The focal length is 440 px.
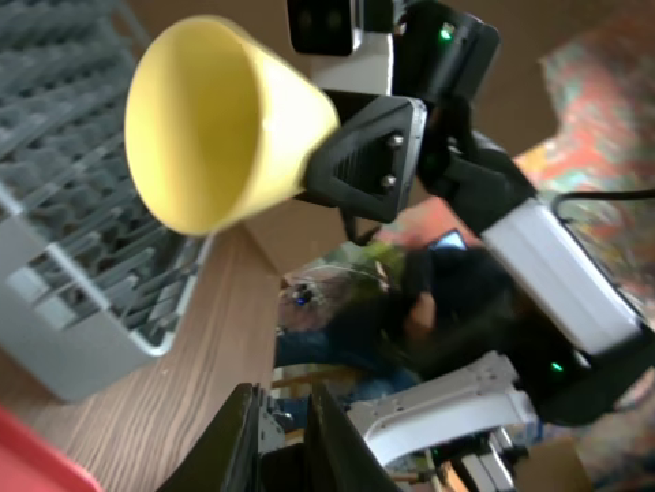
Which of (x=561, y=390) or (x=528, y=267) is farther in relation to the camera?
(x=561, y=390)

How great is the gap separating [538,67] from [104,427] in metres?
0.88

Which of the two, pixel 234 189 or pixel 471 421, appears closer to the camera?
pixel 234 189

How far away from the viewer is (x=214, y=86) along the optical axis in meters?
0.18

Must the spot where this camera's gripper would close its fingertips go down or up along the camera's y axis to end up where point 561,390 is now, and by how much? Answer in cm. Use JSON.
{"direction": "down", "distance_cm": 10.0}

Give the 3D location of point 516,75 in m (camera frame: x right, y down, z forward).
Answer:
(0.340, -0.309, 0.836)

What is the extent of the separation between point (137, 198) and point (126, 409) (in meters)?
0.26

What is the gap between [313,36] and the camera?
25.4 centimetres

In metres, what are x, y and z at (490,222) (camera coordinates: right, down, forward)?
(0.122, -0.018, 0.348)

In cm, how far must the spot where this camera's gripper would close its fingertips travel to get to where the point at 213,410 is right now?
52.1

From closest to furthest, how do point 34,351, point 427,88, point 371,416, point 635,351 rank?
point 427,88 < point 34,351 < point 635,351 < point 371,416

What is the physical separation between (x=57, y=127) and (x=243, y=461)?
54.2 centimetres

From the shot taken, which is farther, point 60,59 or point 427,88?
point 60,59

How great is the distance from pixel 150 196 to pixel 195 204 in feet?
0.06

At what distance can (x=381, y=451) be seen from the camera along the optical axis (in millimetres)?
492

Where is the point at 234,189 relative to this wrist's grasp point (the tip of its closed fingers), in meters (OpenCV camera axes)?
(-0.031, -0.059, 0.095)

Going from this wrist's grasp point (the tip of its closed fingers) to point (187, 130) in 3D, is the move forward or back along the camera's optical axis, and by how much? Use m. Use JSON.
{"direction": "forward", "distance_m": 0.090}

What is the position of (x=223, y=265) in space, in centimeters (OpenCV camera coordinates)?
(-18.6, 3.5, 77.2)

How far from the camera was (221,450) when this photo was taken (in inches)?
2.50

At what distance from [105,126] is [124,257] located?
8.34 inches

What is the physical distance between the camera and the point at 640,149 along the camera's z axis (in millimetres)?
1663

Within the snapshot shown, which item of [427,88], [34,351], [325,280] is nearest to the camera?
[427,88]

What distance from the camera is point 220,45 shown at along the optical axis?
161mm

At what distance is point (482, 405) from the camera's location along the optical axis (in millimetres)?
464

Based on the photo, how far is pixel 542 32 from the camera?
0.81m

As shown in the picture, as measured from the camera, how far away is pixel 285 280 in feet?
3.38

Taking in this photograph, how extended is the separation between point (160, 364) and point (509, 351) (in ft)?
1.28
